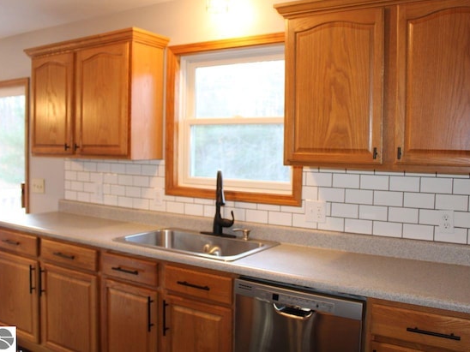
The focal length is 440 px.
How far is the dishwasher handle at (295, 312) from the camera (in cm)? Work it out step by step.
Edges: (272, 305), (314, 312)
Actual span ≈ 18.5 cm
Span in the image = √((314 − 272)² + (312 − 305)²) = 43 px
Distance = focal length × actual span ÷ span in the image = 440 × 18.5 ÷ 43 = 189.3 cm
